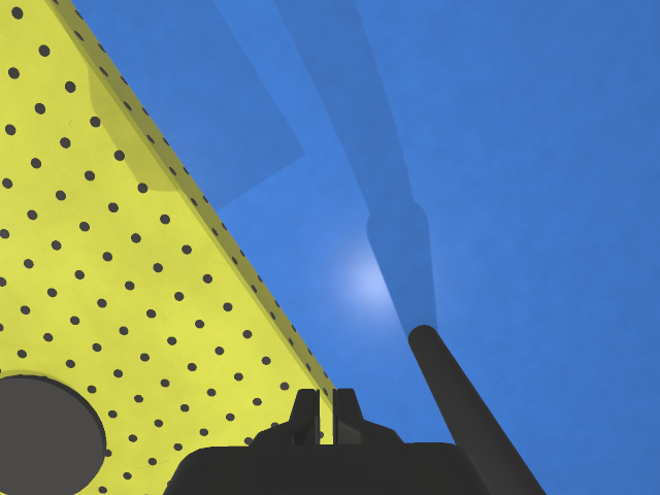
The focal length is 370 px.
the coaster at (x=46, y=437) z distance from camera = 22.5 cm
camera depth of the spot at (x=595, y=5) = 92.3 cm
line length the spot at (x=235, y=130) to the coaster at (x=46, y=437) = 86.5 cm
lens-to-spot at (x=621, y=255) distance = 105.6 cm
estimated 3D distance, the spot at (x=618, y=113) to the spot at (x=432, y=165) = 49.7 cm
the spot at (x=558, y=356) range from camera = 111.9 cm
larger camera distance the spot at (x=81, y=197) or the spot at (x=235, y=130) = The spot at (x=235, y=130)
